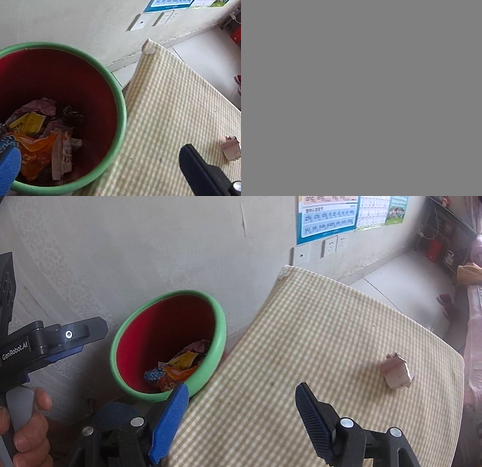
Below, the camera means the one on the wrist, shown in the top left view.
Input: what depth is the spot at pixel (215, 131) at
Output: Approx. 0.437 m.
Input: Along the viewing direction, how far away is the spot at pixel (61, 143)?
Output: Approx. 0.371 m.
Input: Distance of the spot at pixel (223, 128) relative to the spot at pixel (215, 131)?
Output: Approx. 0.047 m.
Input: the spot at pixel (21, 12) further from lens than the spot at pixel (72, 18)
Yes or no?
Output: No.
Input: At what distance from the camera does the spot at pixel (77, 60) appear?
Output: Approx. 0.329 m.
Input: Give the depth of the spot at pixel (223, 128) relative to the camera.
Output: Approx. 0.460 m.
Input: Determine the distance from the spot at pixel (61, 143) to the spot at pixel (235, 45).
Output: Approx. 2.413 m.
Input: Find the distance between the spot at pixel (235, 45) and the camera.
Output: Approx. 2.072 m.
